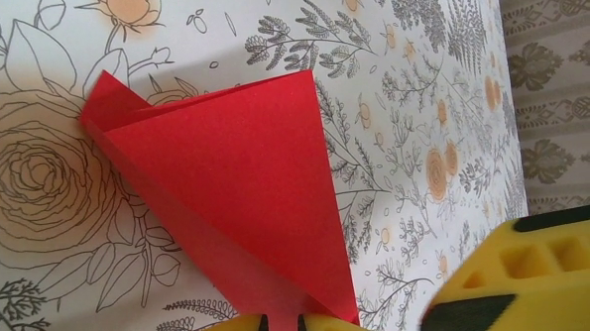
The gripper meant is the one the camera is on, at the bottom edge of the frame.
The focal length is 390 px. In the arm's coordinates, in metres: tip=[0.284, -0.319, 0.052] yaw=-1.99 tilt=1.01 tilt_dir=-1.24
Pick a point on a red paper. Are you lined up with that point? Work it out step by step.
Red paper: pixel (244, 178)
Spot straight below the gripper: (192, 315)
Offset right in the image ≈ 0.002 m
Offset up in the image ≈ 0.039 m
Image right, in the arm's axes = (cos(yaw), sin(yaw)) = (cos(-1.99), sin(-1.99)) = (-0.407, -0.913)
Image up, in the arm's axes = (-sin(yaw), cos(yaw)) = (0.913, -0.407)
Move = offset right · image right + offset up · image up = 0.002 · (-0.407, -0.913) + 0.039 · (0.913, -0.407) = (0.035, -0.018) m
Target = tip + move = (0.284, -0.319) + (0.035, -0.018) = (0.319, -0.337) m
Length of the move = √(0.035² + (-0.018)²) = 0.039 m
Lined up (within 0.02 m)? 0.039 ≥ 0.02, so no
